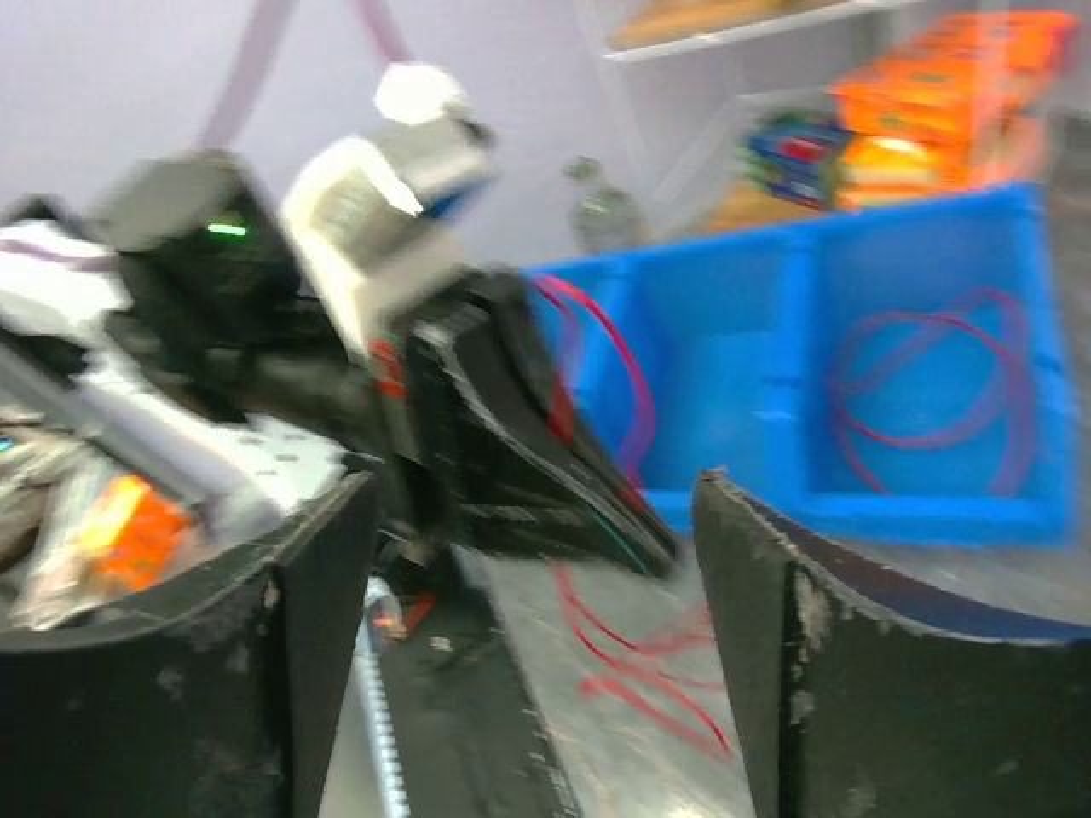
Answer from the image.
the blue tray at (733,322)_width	12.0 inches
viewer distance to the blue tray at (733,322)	24.4 inches
